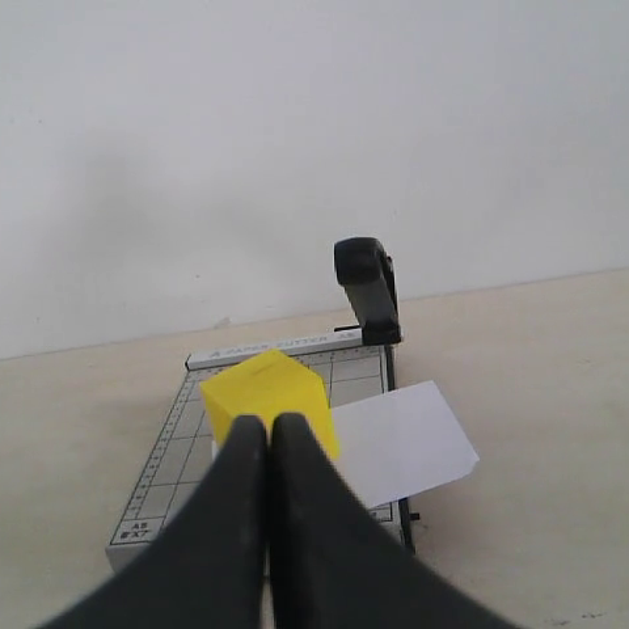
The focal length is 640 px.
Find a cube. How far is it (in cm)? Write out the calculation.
Pixel: (269, 385)
Opposite edges: (202, 391), (328, 407)
Apparent size = √((328 − 202)² + (407 − 391)²) = 127 px
Actual size ≈ 8.1 cm
Depth = focal length × actual size ÷ apparent size = 640 × 8.1 ÷ 127 = 40.8 cm
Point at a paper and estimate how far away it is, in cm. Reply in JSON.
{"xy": [406, 446], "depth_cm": 41.5}
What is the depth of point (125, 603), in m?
0.06
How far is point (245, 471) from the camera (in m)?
0.09
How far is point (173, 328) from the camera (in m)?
0.75
